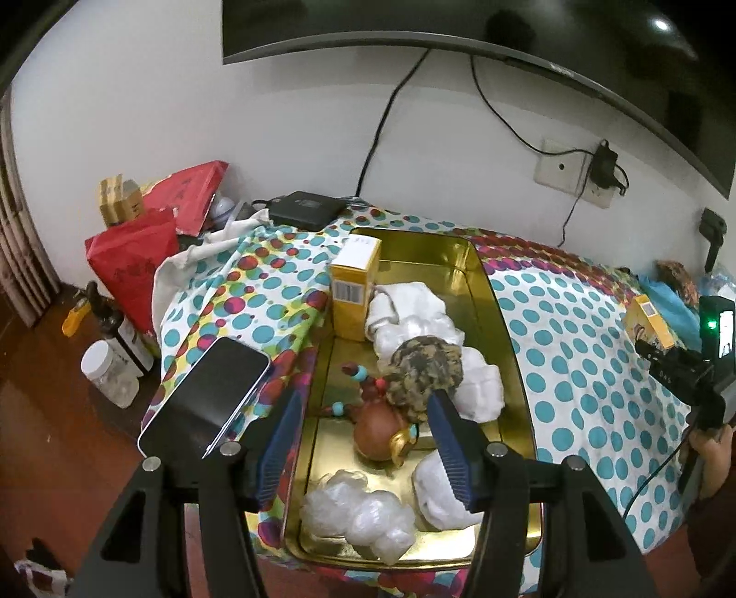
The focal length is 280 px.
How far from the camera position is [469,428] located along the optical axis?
89 mm

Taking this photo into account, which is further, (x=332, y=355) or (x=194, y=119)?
(x=194, y=119)

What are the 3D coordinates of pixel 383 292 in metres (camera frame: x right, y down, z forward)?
(0.018, -0.023, 0.251)

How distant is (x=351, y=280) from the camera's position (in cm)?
22.3

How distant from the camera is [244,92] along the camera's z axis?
37.0 centimetres

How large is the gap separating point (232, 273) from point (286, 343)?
15.4cm

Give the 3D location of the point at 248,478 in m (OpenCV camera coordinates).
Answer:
(-0.033, 0.045, 0.066)

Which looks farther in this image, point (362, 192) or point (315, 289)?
point (362, 192)

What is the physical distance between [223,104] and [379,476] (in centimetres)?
64.7

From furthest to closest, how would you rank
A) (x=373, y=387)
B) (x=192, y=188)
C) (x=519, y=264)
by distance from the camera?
(x=192, y=188) > (x=519, y=264) > (x=373, y=387)

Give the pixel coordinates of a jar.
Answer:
(110, 373)

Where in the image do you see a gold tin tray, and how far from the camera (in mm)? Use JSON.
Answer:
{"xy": [477, 307], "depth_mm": 306}

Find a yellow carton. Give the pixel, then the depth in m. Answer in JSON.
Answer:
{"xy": [351, 294], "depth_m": 0.234}

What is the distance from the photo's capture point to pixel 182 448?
18.4 cm

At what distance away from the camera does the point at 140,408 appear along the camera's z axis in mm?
355

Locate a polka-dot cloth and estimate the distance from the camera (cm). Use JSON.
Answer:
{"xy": [574, 331], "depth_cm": 29.9}

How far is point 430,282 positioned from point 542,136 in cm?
32.9

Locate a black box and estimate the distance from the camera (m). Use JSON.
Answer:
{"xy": [303, 209], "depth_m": 0.446}

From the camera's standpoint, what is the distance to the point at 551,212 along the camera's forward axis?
1.343 feet

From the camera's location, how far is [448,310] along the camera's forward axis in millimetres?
314

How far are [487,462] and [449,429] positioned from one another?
0.022 meters

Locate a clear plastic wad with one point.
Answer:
(363, 511)

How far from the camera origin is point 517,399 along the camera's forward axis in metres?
0.187
